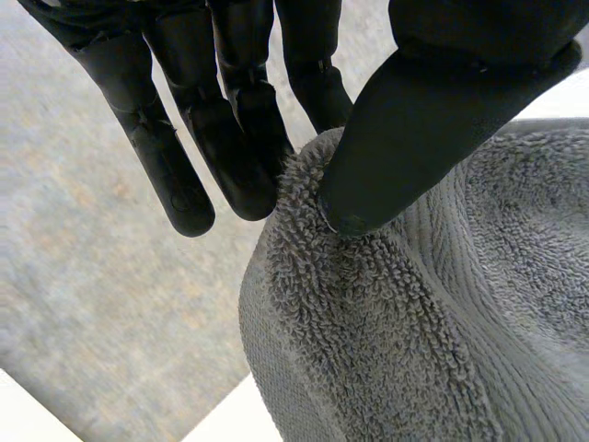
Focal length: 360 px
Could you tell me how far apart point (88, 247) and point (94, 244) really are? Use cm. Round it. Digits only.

1

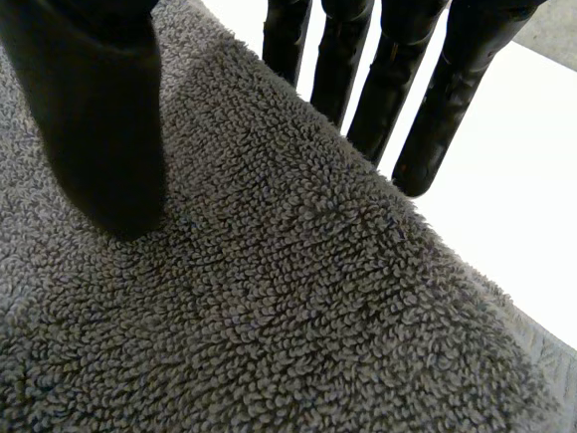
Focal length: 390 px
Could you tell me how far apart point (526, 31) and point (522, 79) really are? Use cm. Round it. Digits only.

14

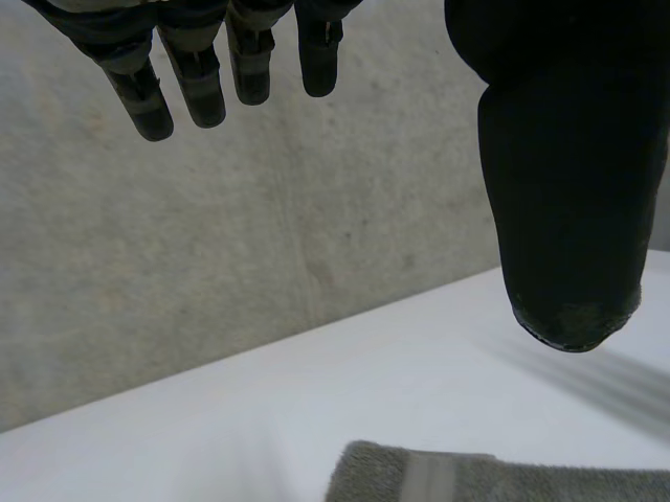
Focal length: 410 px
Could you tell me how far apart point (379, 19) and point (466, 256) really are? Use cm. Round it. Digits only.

48

